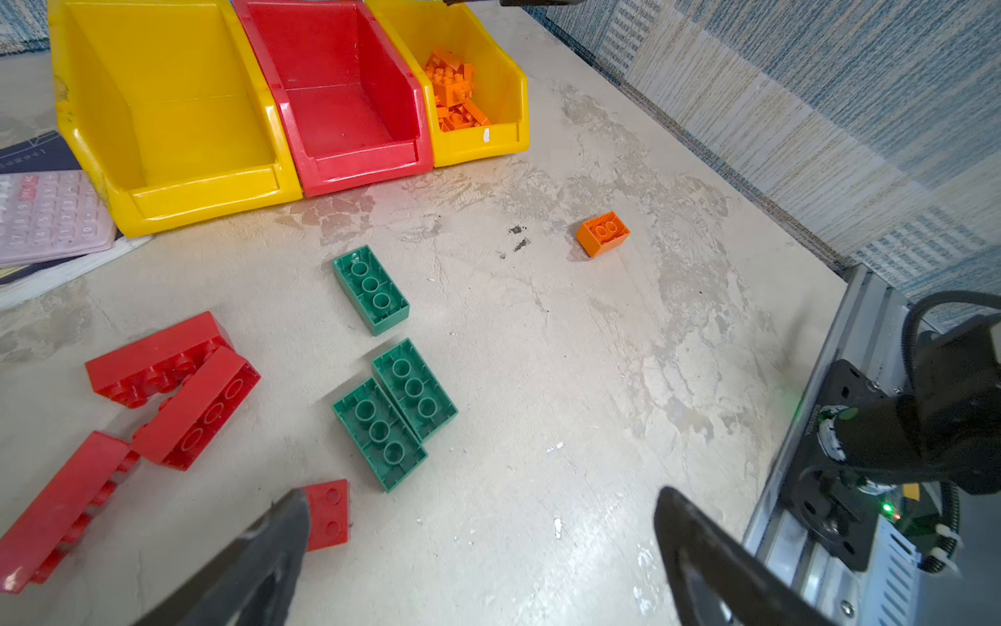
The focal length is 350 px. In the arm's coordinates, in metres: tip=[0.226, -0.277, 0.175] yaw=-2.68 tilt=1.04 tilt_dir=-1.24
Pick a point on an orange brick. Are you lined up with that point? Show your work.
Orange brick: at (602, 233)
Going straight down, the gripper lands at: (423, 524)
Gap right in the picture ≈ 0.169 m
Gap up in the picture ≈ 0.247 m
Picture right, in the arm's axes = (cos(yaw), sin(yaw)) = (cos(-2.68), sin(-2.68)) = (-0.895, -0.445)
Picture up, in the arm's axes = (-sin(yaw), cos(yaw)) = (0.445, -0.895)
Move = gap right * picture right + gap up * picture up = 0.169 * (-0.895, -0.445) + 0.247 * (0.445, -0.895) = (-0.041, -0.296) m
Goal = tip + move = (0.226, -0.277) + (-0.041, -0.296) = (0.185, -0.573) m
Distance to move = sqrt((-0.041)^2 + (-0.296)^2) = 0.299 m
Lined up (within 0.02 m)? 0.299 >= 0.02, so no
